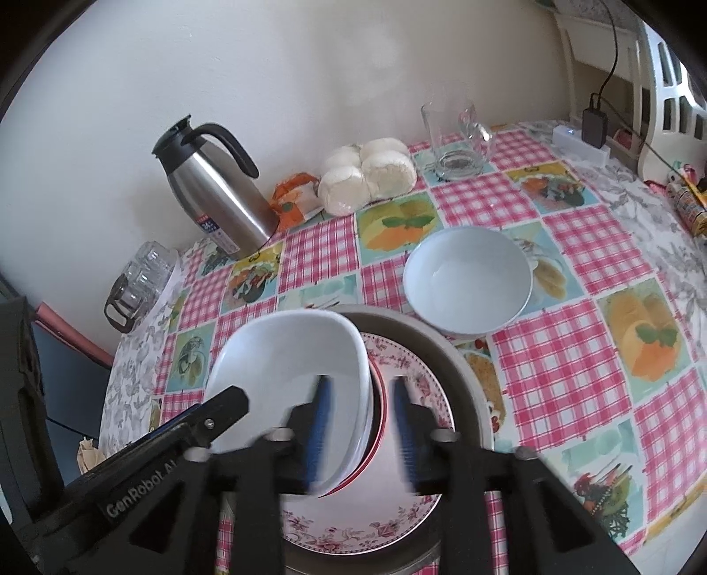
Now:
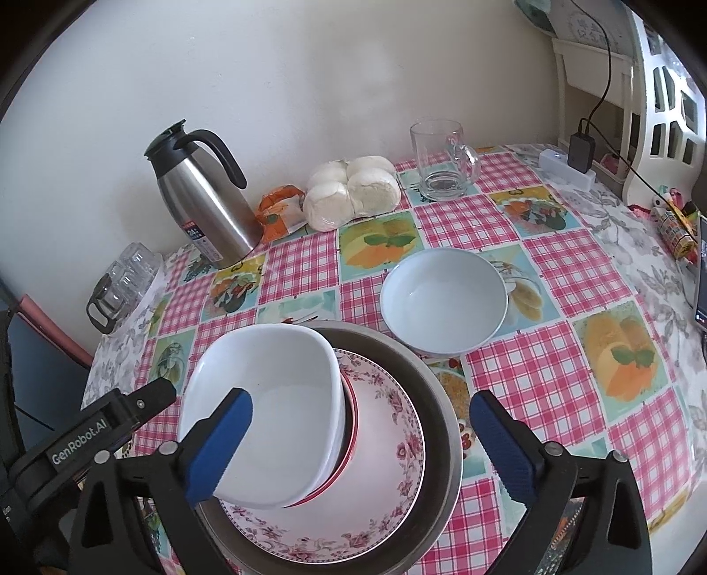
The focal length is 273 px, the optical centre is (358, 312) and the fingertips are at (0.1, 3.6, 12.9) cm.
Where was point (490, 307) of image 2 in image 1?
[514, 285]
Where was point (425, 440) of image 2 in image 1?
[454, 424]
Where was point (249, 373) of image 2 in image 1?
[273, 362]
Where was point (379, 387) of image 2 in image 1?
[405, 371]
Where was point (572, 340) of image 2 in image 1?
[597, 318]
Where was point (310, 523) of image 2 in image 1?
[338, 513]
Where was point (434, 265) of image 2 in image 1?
[455, 244]
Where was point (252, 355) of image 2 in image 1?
[275, 343]
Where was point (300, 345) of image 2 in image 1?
[324, 330]
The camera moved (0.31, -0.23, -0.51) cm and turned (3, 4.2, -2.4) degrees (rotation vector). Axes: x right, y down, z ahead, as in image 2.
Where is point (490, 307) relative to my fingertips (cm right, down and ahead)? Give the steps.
Match in image 1: (514, 285)
Lens distortion: too large to triangulate
Depth by eye: about 22.3 cm
Right of the camera: about 11.8 cm
Down from the camera: about -0.4 cm
From the fingertips = (right, down, depth) - fingertips = (11.8, -0.4, 22.3) - (0.1, 3.6, 12.9) = (11.7, -4.0, 9.4) cm
Between the fingers? no
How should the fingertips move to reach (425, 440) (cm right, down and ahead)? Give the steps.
Match in image 1: (454, 424)
Lens distortion: too large to triangulate
Depth by eye: about 16.9 cm
Right of the camera: about 4.6 cm
Down from the camera: about 8.9 cm
From the fingertips = (right, down, depth) - fingertips = (4.6, 8.9, 16.9) - (0.1, 3.6, 12.9) = (4.5, 5.3, 4.0) cm
Between the fingers? no
